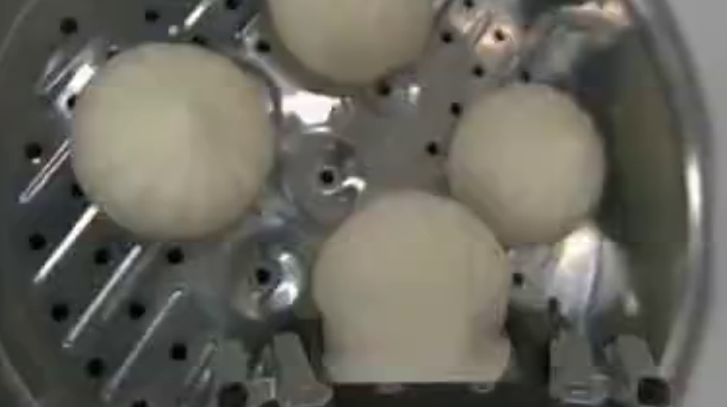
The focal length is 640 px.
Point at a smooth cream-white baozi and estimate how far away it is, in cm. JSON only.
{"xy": [173, 128], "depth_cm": 22.2}
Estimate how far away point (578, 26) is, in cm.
30.0
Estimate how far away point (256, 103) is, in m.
0.247
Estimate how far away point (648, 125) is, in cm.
27.7
